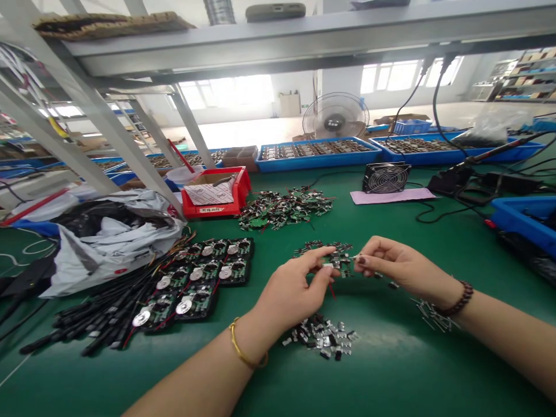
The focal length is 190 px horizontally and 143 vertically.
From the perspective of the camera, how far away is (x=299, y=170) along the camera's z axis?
2.821 feet

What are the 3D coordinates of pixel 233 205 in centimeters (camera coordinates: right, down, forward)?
(-12.4, -1.0, 52.9)

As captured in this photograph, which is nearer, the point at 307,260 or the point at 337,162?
the point at 307,260

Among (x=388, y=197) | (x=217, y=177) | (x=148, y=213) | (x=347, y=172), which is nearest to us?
(x=148, y=213)

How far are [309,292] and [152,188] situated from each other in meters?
0.46

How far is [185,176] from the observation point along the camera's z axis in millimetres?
709

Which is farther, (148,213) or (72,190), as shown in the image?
(72,190)

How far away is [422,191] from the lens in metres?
0.55

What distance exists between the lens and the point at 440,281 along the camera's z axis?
0.694ft

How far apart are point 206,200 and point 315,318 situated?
441mm

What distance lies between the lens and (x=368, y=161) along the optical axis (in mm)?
816

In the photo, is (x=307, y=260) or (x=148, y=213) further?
(x=148, y=213)

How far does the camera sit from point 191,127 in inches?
25.11

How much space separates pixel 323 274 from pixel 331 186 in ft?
1.68

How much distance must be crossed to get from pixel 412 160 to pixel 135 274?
39.96 inches

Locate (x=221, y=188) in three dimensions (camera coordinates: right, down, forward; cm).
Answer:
(-15.3, -7.1, 51.5)

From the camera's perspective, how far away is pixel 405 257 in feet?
0.79

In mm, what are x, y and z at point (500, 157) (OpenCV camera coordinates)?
(617, -188, 473)

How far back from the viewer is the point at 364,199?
0.56m

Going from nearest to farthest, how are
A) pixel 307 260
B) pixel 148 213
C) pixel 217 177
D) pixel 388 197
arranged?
pixel 307 260
pixel 148 213
pixel 388 197
pixel 217 177

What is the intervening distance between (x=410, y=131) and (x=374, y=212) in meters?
3.58

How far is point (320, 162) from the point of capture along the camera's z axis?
2.674 feet

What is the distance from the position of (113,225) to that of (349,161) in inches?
33.09
